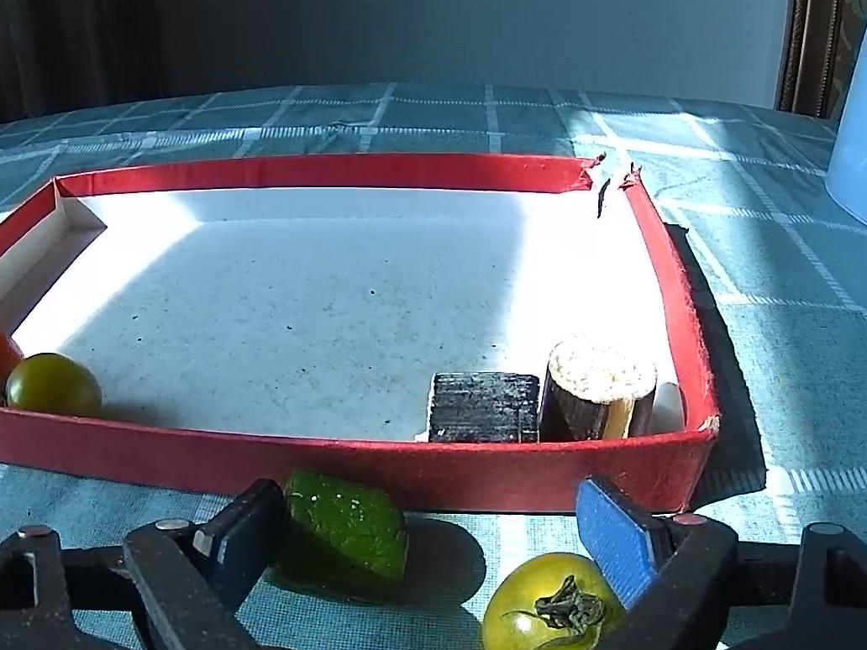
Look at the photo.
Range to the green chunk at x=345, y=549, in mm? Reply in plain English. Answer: Along the camera's viewing axis, the green chunk at x=345, y=549 is 138 millimetres out.
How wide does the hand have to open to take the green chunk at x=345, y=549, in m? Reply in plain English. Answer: A grasp on the green chunk at x=345, y=549 requires a jaw opening of about 0.028 metres.
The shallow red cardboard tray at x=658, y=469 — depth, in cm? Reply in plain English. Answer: Along the camera's viewing axis, the shallow red cardboard tray at x=658, y=469 is 16.4 centimetres out.
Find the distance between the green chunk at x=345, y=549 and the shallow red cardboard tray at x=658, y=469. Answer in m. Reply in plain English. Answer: As the crow flies, the green chunk at x=345, y=549 to the shallow red cardboard tray at x=658, y=469 is 0.087 metres.
